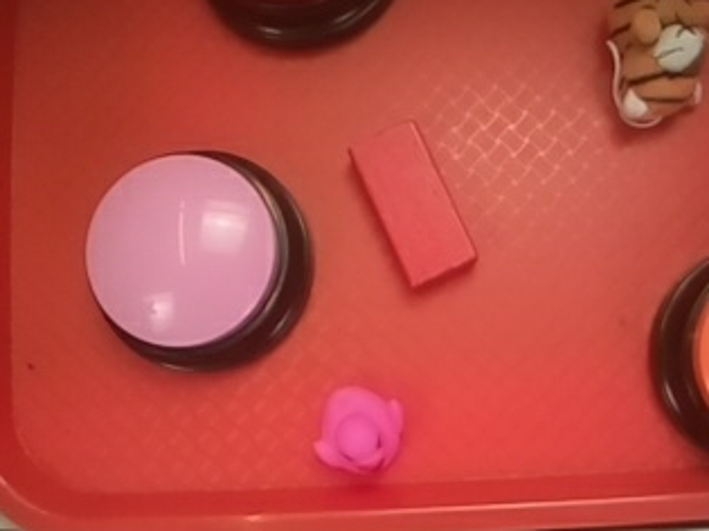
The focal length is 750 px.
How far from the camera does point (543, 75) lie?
310 millimetres

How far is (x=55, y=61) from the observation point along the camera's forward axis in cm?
33.7

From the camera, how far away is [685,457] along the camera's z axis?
27.5cm

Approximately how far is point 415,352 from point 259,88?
12.7 cm

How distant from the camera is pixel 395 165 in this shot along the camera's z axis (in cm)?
30.2

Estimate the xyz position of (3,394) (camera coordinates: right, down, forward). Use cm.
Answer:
(-14.4, 5.2, 31.2)

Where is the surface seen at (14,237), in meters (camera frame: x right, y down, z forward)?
(-0.143, -0.012, 0.326)

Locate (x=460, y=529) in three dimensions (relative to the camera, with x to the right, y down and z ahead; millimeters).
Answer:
(39, 100, 273)

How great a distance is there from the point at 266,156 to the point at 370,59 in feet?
0.193

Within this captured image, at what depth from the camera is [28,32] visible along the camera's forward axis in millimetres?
341

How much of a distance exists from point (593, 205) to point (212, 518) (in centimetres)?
19.5

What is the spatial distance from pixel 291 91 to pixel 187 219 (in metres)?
0.077

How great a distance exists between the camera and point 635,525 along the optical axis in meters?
0.266

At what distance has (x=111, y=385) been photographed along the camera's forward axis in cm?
30.8

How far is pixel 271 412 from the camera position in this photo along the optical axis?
298mm

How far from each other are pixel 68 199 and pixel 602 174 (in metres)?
0.221

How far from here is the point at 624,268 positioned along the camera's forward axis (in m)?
0.291
